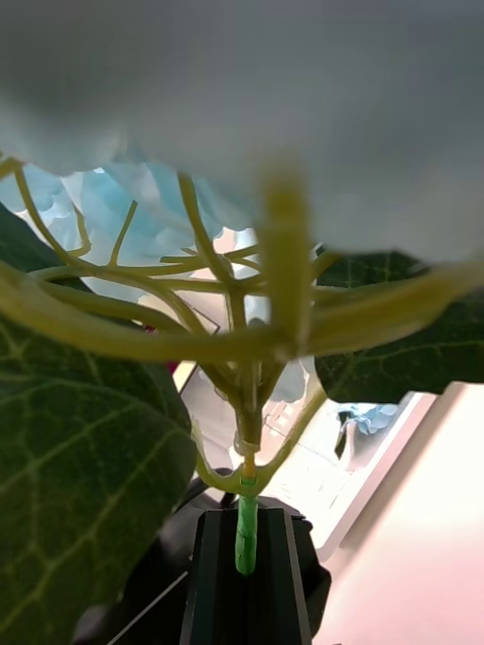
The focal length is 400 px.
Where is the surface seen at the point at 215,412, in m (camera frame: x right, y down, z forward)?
(-0.122, 0.505, 2.254)

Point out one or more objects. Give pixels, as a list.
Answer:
- green stem (245, 524)

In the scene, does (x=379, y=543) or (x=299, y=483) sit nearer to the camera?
(x=379, y=543)

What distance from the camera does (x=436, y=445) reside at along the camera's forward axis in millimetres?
497

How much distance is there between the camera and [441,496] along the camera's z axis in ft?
1.471

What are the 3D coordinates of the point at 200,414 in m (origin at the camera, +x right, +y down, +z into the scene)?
(-0.207, 0.514, 2.244)

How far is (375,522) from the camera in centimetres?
50.7

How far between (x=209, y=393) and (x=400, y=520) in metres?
1.798

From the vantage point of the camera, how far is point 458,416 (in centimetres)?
49.4

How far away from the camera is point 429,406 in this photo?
1.722 feet

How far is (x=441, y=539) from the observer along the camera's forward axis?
419mm

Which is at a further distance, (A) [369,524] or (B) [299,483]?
(B) [299,483]

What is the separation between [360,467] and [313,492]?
0.377 ft

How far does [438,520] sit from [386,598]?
103 mm

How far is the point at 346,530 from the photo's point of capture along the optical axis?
51.3cm

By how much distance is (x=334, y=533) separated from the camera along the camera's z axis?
50.6 centimetres

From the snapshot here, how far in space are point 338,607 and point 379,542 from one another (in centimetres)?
9.3
